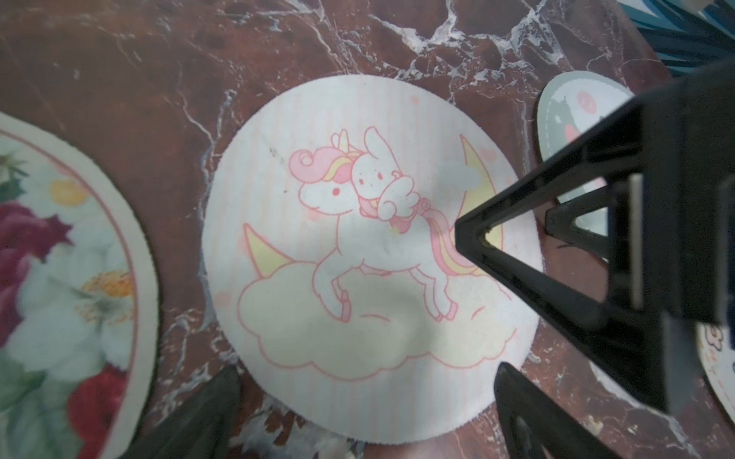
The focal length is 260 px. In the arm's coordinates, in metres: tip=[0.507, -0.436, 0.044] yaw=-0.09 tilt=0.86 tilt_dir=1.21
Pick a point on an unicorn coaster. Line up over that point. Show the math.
Unicorn coaster: at (358, 259)
Spot straight below the gripper: (354, 366)
Error right in the image ≈ 0.001 m
Error up in the image ≈ 0.044 m
Image right, in the arm's axes = (cos(yaw), sin(yaw)) = (cos(-0.09), sin(-0.09)) = (0.996, -0.090)
Image up, in the arm's axes = (-sin(yaw), cos(yaw)) = (0.090, 0.996)
Move = error right × image right + error up × image up = 0.001 × (0.996, -0.090) + 0.044 × (0.090, 0.996) = (0.005, 0.044) m
New position = tip + move = (0.507, -0.436) + (0.005, 0.044) = (0.512, -0.392) m
Length of the move = √(0.005² + 0.044²) = 0.044 m
Lined up to begin with (within 0.02 m)? 0.044 ≥ 0.02, so no
